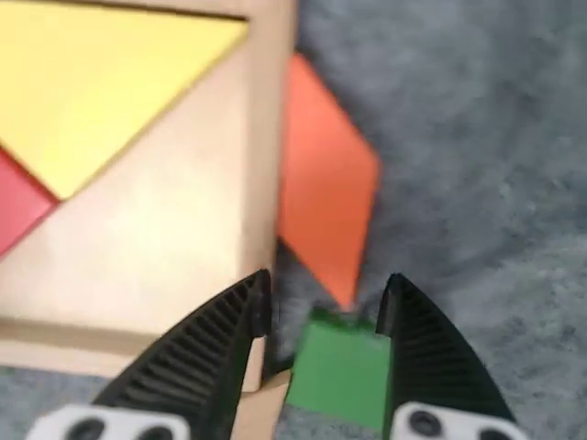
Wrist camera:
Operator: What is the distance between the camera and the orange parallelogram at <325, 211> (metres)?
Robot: 0.115m.
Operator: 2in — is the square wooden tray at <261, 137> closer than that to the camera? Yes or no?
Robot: No.
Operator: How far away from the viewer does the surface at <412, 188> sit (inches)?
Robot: 4.7in.
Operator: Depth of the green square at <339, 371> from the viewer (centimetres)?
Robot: 13.3cm.
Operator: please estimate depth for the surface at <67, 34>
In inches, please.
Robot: 3.9in.
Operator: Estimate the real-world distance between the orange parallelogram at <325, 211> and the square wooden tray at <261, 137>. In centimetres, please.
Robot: 2.7cm.
